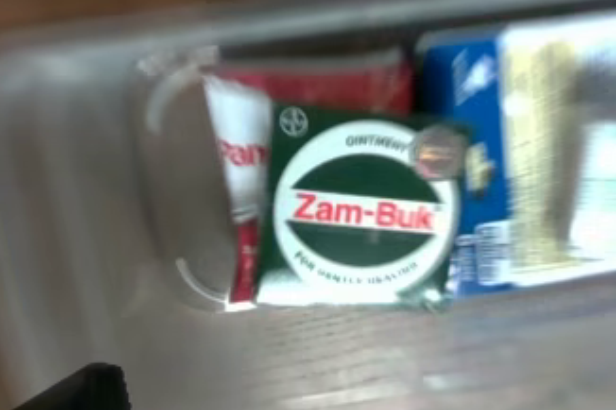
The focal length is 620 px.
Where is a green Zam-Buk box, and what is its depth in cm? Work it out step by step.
Pixel: (365, 172)
Opposite edges: (352, 303), (372, 115)
Apparent span = sqrt((372 - 352)^2 + (303 - 115)^2) = 189 px
Physical span ≈ 6.0 cm
Depth = focal length * physical span / apparent span = 620 * 6.0 / 189 = 19.7 cm
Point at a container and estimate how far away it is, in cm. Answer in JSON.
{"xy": [307, 407], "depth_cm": 28.0}
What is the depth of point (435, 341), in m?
0.279
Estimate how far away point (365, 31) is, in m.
0.243
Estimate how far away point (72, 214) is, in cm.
24.9
